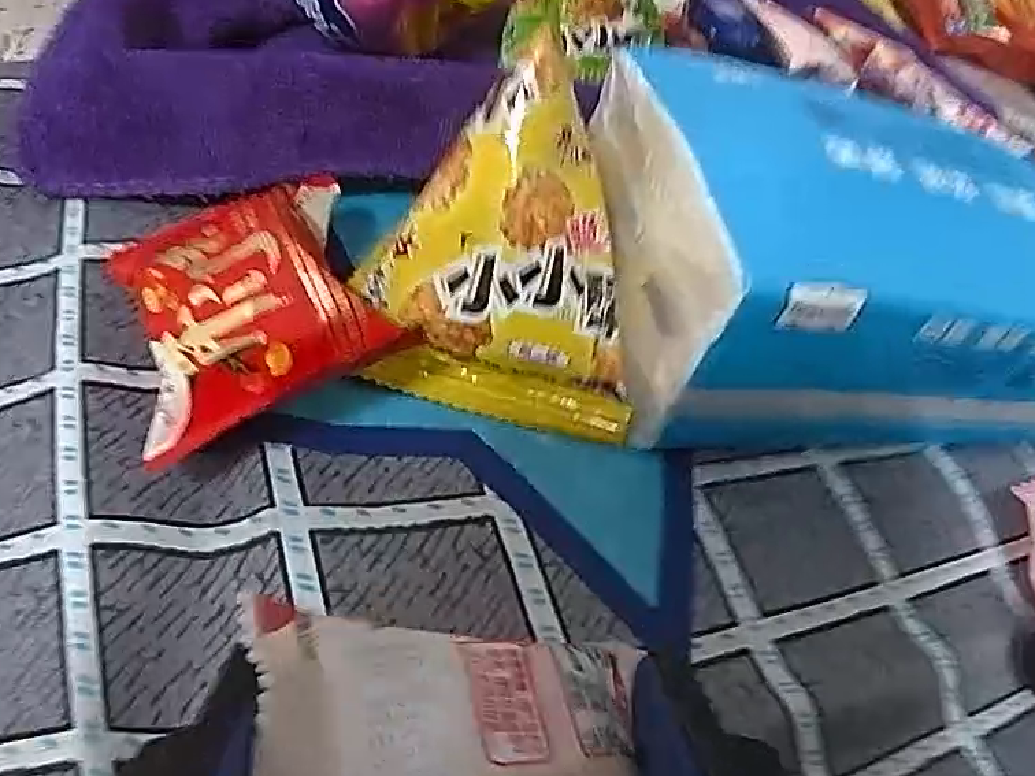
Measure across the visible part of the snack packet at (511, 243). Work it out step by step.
Physical size: about 5.2 cm
Edges: (363, 260), (608, 233)
Apparent size = sqrt((608 - 363)^2 + (260 - 233)^2) = 246 px
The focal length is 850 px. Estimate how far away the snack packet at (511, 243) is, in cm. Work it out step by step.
Depth = focal length * physical size / apparent size = 850 * 5.2 / 246 = 18.0 cm
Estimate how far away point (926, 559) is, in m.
0.181
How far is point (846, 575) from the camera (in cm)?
17.3
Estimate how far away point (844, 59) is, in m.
0.305
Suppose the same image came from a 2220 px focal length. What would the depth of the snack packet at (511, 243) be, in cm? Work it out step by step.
Depth = focal length * physical size / apparent size = 2220 * 5.2 / 246 = 46.9 cm
